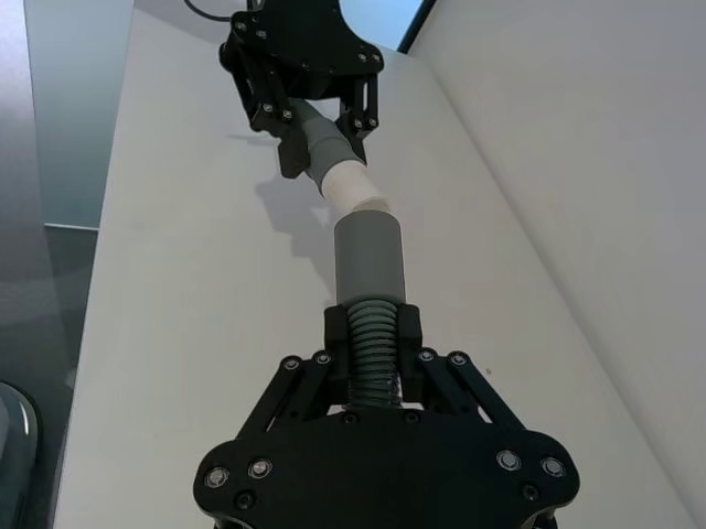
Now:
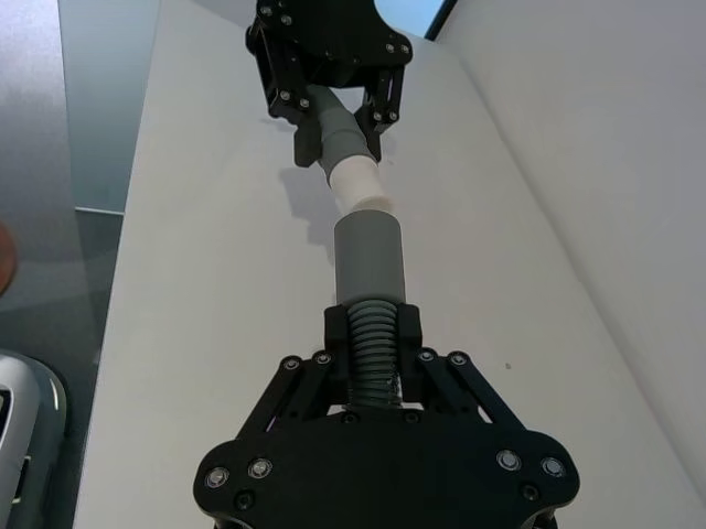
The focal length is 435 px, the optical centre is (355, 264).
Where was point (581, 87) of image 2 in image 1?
[550, 99]
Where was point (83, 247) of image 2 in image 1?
[53, 264]
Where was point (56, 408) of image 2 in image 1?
[27, 433]
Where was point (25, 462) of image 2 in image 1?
out of view
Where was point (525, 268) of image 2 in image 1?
[502, 275]
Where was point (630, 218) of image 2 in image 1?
[600, 224]
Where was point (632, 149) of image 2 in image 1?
[599, 158]
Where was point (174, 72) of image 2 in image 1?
[148, 86]
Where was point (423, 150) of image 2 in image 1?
[399, 161]
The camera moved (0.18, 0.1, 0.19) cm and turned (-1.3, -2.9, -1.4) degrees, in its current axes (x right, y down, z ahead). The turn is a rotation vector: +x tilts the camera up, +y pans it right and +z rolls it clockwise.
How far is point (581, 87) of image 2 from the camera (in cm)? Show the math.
Same point in image 1: (550, 99)
Lens distortion: small
With the camera's turn undone = (550, 99) rotated by (1.3, 2.9, 1.4) degrees = (583, 89)
Shift in x = 583 − 581 = 2 px, too small to triangulate
Estimated depth ≈ 48.1 cm
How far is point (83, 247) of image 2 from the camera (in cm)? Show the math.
Same point in image 1: (53, 264)
Lens distortion: small
With the camera's turn undone = (53, 264) rotated by (1.3, 2.9, 1.4) degrees = (85, 247)
Shift in x = 85 − 83 = 2 px, too small to triangulate
Estimated depth ≈ 101.5 cm
